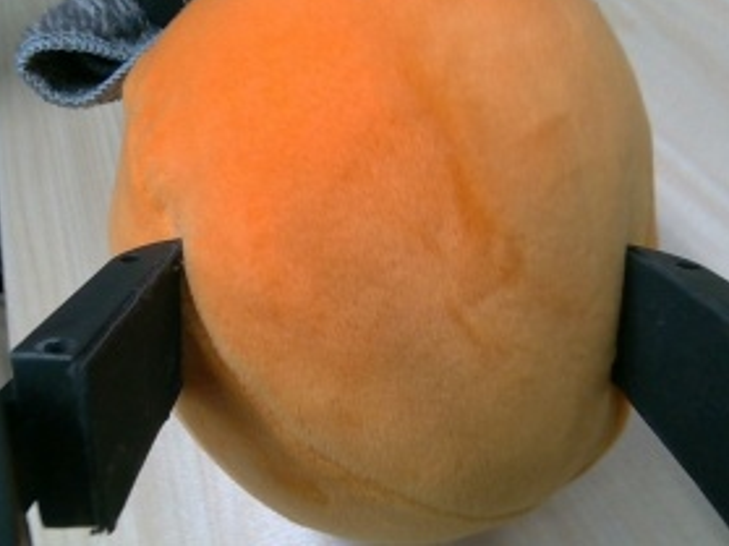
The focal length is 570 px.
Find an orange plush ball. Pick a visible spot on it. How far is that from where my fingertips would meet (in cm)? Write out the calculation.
Where the fingertips would meet: pixel (387, 265), depth ≈ 11.2 cm
Orange plush ball: pixel (385, 147), depth ≈ 8.6 cm
Forward = object depth − fingertip depth = 8.6 − 11.2 = -2.6 cm
Right of the fingertips ≈ -0.2 cm
Down from the fingertips ≈ -1.9 cm
Total distance = √(forward² + right² + down²) = √((-2.6)² + (-0.2)² + (-1.9)²) = 3.2 cm
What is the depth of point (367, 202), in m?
0.079
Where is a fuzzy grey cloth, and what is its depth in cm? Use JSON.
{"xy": [82, 45], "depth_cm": 13.7}
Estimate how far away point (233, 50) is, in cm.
9.6
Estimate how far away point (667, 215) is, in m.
0.169
